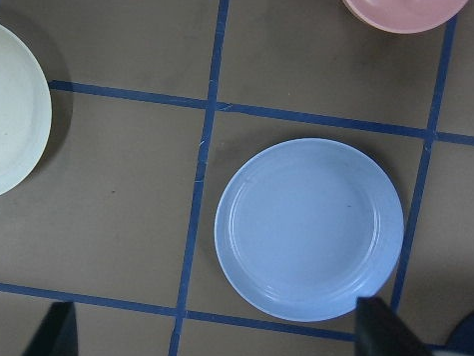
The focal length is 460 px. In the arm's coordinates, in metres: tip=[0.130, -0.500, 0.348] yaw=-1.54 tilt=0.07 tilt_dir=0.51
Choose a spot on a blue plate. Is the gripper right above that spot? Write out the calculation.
Blue plate: pixel (308, 225)
Where the gripper would land: (200, 177)
Gap right in the picture: about 0.119 m
Gap up in the picture: about -0.056 m
Picture right, in the arm's axes = (cos(yaw), sin(yaw)) = (cos(-1.54), sin(-1.54)) = (0.031, -1.000)
Picture up, in the arm's axes = (-sin(yaw), cos(yaw)) = (1.000, 0.031)
Move = gap right * picture right + gap up * picture up = 0.119 * (0.031, -1.000) + (-0.056) * (1.000, 0.031) = (-0.052, -0.121) m
New position = tip + move = (0.130, -0.500) + (-0.052, -0.121) = (0.078, -0.621) m
Distance to move = sqrt((-0.052)^2 + (-0.121)^2) = 0.132 m
Lined up (within 0.02 m)? 0.132 >= 0.02, so no
